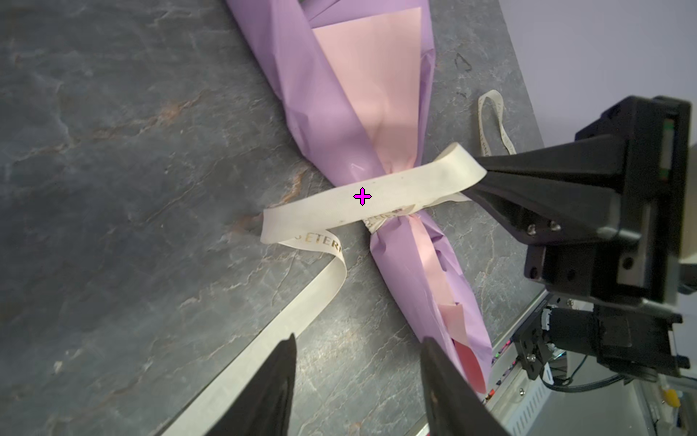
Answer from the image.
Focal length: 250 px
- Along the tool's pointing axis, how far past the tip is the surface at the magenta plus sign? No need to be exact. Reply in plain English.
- Depth-wise, along the approach, the surface at the magenta plus sign lies in front of the fingers by 7 centimetres.
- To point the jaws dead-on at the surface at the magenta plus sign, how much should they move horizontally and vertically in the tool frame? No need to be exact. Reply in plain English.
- Before approaching the surface at the magenta plus sign, the arm must first move 1 centimetre right and 3 centimetres up.
